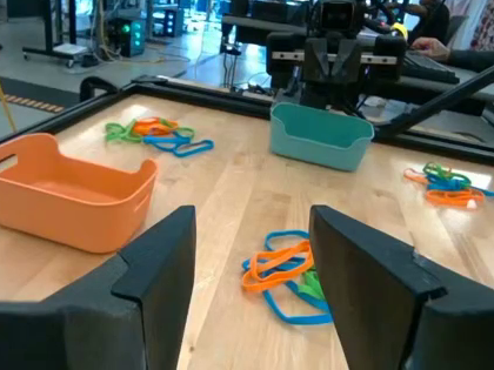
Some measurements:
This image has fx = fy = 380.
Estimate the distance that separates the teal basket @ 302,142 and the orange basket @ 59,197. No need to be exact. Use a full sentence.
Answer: The teal basket @ 302,142 and the orange basket @ 59,197 sit about 36 centimeters from each other.
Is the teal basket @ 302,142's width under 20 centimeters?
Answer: yes
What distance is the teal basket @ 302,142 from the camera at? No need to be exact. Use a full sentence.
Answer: Seen from the camera, the teal basket @ 302,142 lies at a depth of 56 centimeters.
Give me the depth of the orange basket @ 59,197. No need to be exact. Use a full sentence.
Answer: The distance between the lens and the orange basket @ 59,197 is 30 centimeters.
